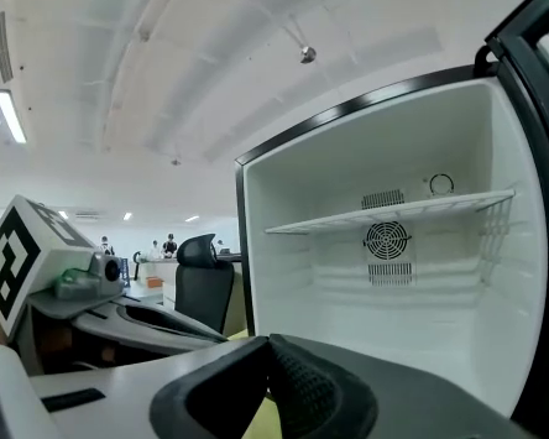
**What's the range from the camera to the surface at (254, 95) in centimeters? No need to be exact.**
255 cm

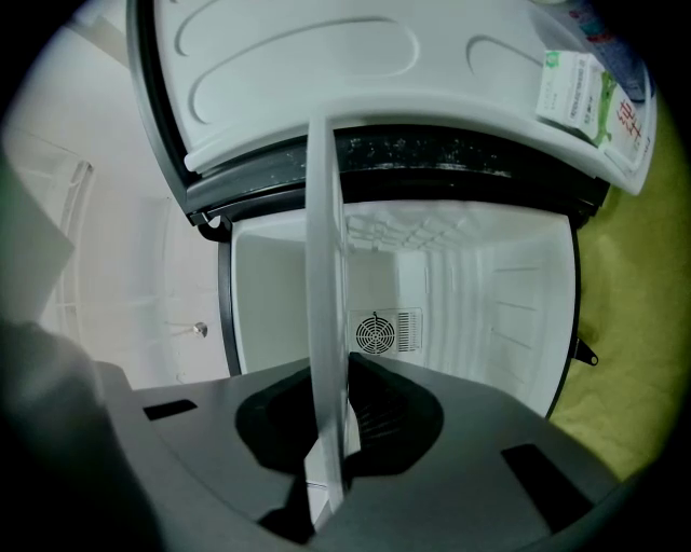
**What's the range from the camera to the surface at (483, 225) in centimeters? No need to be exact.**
15 cm

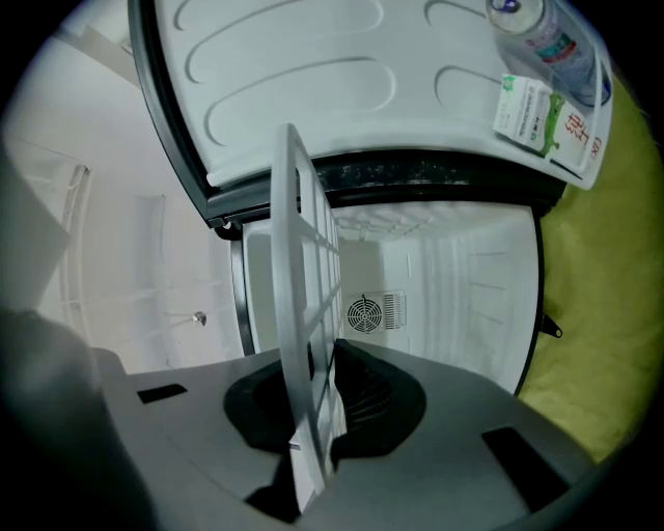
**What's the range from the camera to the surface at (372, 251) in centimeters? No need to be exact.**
35 cm

